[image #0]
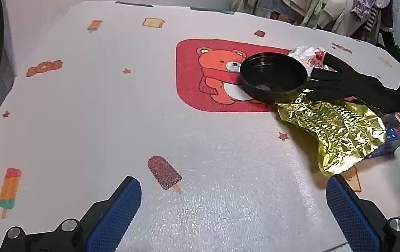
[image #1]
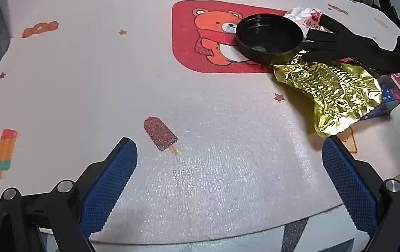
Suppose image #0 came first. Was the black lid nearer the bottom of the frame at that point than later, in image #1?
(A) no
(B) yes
B

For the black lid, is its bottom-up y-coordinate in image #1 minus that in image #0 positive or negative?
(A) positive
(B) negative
A

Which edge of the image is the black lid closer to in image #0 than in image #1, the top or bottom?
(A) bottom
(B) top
A

